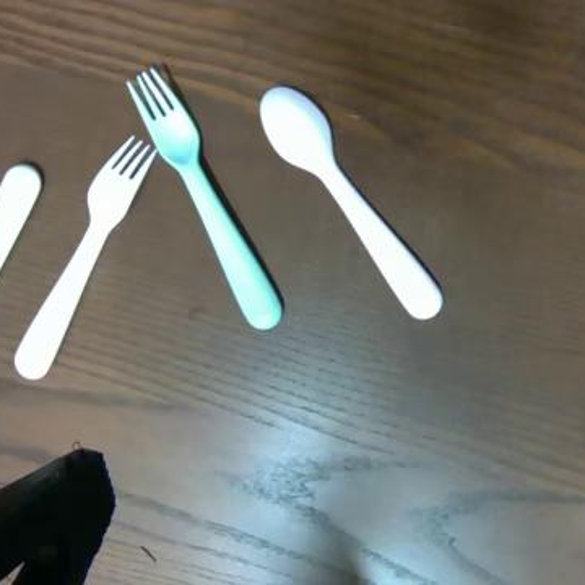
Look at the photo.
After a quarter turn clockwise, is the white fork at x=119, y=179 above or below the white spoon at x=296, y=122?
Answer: above
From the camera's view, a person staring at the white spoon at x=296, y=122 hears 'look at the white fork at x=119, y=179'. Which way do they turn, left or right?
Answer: left
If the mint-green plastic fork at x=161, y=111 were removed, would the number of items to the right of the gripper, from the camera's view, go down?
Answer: no
